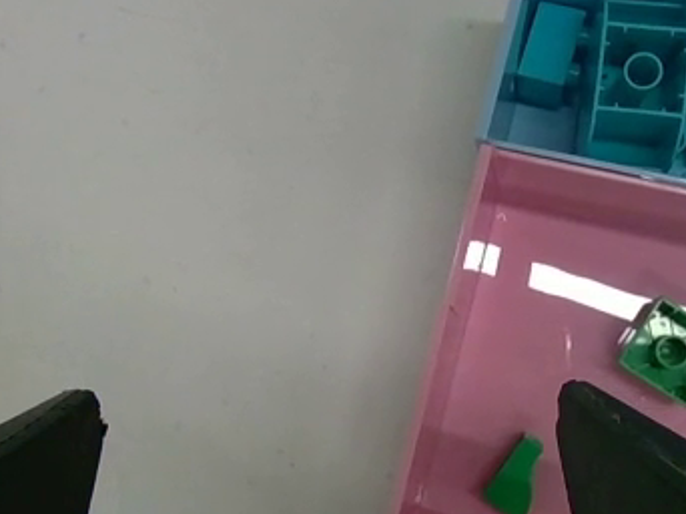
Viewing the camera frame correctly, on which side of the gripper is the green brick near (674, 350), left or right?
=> right
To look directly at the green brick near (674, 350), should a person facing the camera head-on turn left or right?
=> left
